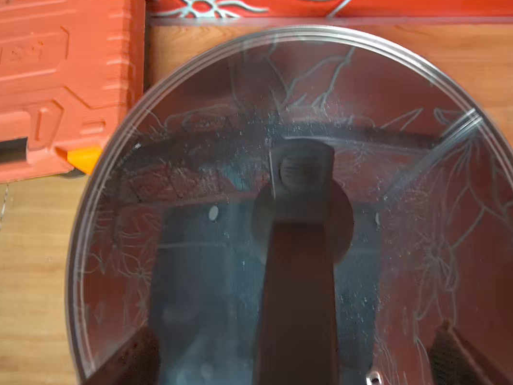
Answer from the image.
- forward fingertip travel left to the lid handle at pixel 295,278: 4.1 centimeters
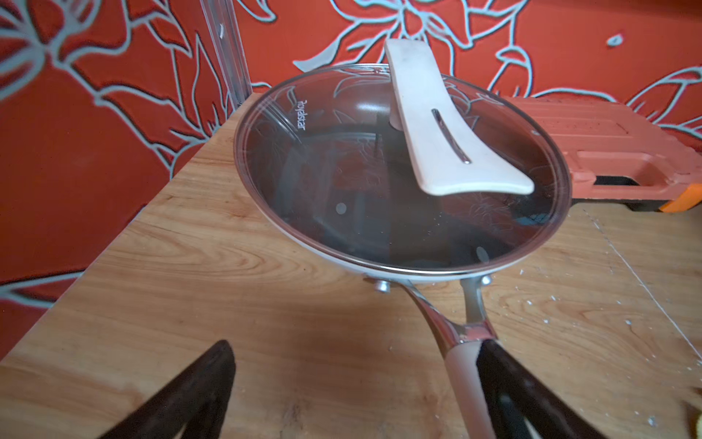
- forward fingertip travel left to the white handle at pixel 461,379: 0.8 centimeters
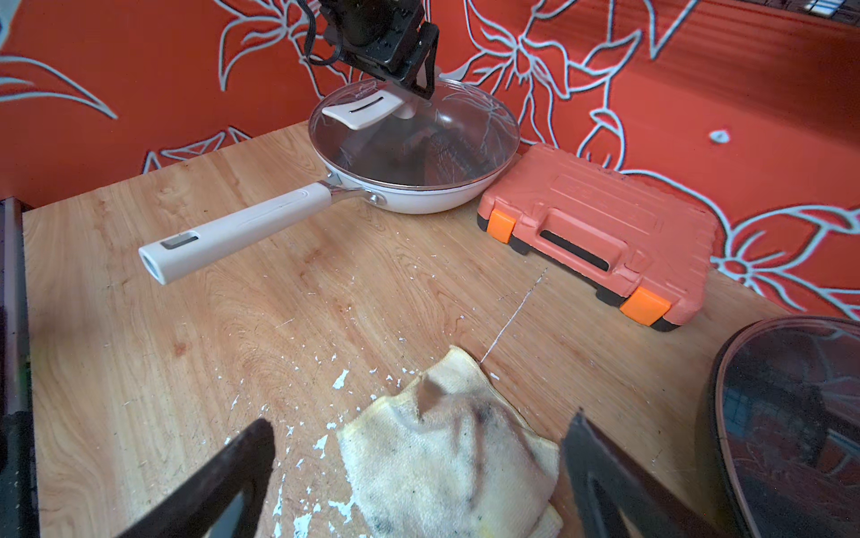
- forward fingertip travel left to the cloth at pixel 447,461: 9.3 centimeters
